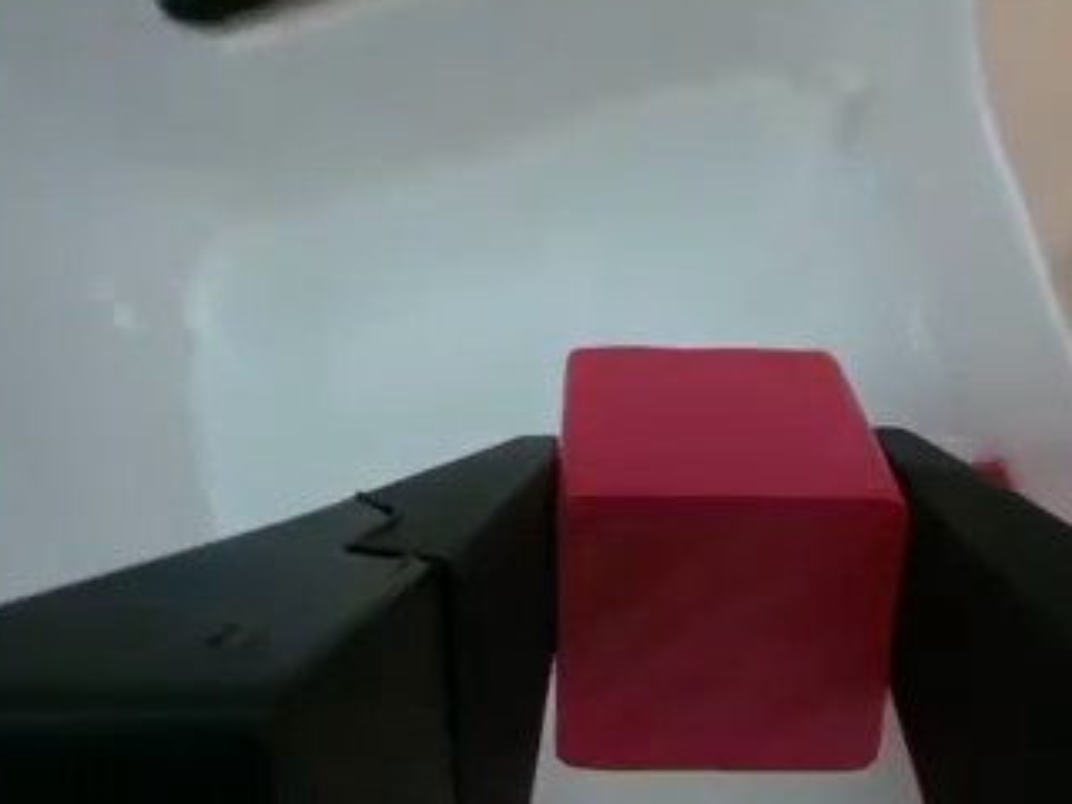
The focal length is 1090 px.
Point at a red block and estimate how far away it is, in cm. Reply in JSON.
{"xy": [735, 517], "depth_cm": 8.6}
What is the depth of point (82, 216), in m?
0.159
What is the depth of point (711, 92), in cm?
19.3
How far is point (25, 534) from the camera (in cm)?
14.1
